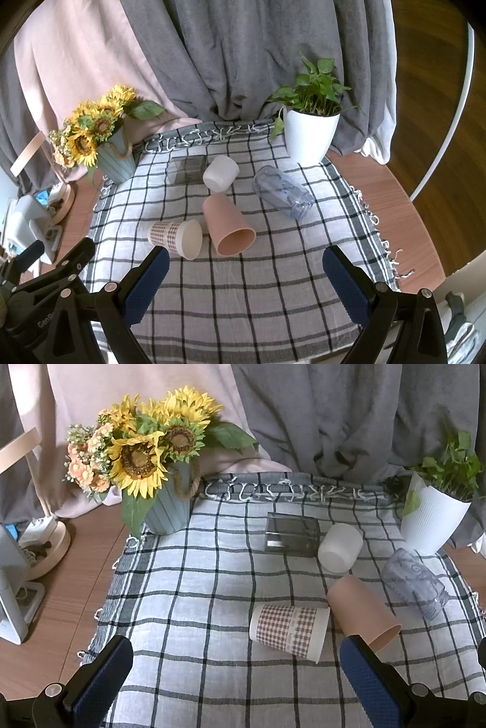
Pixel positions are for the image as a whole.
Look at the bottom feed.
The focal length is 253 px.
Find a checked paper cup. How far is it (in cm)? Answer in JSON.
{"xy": [288, 628], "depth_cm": 28.9}
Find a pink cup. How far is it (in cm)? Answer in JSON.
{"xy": [364, 612], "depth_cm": 28.7}
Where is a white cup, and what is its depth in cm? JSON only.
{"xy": [339, 547], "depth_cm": 37.5}
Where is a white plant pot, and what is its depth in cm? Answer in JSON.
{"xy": [432, 518], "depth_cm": 36.8}
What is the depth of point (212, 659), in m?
0.322
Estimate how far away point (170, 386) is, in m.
0.397
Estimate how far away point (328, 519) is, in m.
0.507
